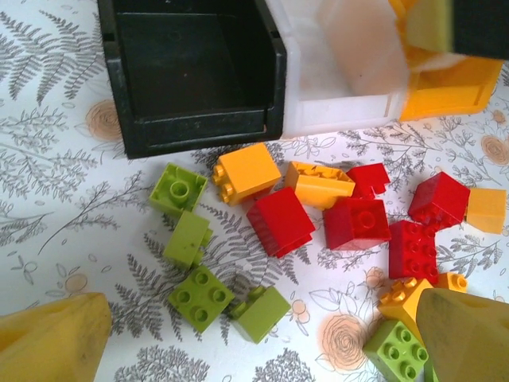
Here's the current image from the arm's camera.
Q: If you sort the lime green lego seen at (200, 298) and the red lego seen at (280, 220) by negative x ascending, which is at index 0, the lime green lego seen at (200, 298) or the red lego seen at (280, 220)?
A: the red lego
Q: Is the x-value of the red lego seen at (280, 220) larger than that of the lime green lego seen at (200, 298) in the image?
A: yes
